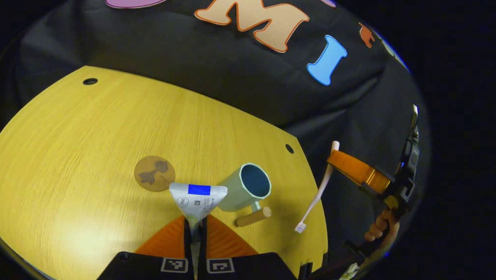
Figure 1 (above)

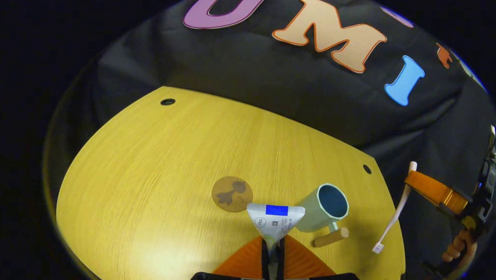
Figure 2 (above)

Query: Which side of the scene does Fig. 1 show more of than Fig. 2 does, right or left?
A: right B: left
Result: A
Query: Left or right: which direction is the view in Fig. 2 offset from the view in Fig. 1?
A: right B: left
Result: B
